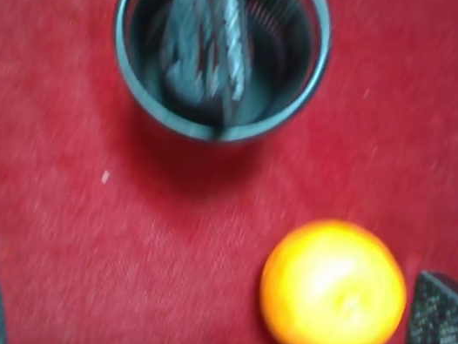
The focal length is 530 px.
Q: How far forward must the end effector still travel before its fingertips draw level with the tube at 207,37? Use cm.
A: 10.7 cm from the fingertips.
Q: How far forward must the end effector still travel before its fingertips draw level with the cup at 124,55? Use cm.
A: 11.7 cm from the fingertips.
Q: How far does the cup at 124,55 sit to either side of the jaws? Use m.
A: Estimate: 0.026 m left.
